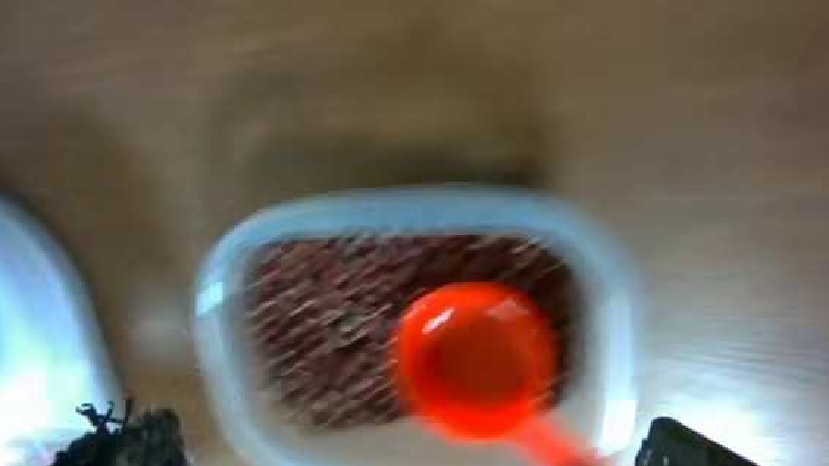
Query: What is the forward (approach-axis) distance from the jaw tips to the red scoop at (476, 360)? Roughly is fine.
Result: ~0.09m
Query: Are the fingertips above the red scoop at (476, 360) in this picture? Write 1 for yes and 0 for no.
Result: 0
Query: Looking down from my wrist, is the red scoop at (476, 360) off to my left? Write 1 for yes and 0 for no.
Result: 0
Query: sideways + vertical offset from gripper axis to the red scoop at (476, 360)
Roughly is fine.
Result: 0.02m right, 0.05m down
